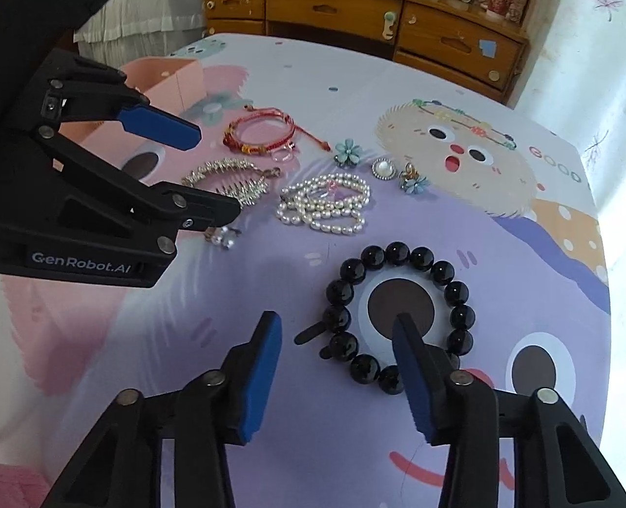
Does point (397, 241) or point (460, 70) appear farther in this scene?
point (460, 70)

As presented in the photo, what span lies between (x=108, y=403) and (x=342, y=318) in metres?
0.15

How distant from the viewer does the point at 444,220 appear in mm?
205

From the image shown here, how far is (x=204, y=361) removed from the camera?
150mm

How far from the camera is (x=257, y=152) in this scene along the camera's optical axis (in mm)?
237

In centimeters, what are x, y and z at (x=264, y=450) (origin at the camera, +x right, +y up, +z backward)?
(-2.6, -9.8, -12.6)

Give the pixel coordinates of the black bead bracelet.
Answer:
(398, 311)

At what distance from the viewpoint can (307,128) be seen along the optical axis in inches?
10.26

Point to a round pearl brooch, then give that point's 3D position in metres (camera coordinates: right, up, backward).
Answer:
(382, 169), at (0.054, 0.067, -0.226)

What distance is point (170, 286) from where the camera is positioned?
0.17 m

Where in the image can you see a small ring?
(284, 154)

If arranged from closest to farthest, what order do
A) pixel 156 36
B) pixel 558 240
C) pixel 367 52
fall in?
pixel 558 240 → pixel 367 52 → pixel 156 36

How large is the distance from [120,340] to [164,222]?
0.10m

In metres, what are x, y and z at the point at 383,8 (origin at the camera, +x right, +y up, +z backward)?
(0.185, 0.701, -0.622)

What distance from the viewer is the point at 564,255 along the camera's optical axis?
190 millimetres

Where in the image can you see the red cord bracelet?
(261,135)

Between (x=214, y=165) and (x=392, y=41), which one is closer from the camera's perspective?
(x=214, y=165)

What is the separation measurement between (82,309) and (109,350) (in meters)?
0.04

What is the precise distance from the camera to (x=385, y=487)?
0.374 ft

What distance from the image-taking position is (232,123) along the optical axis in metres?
0.26

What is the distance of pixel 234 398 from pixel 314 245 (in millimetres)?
130
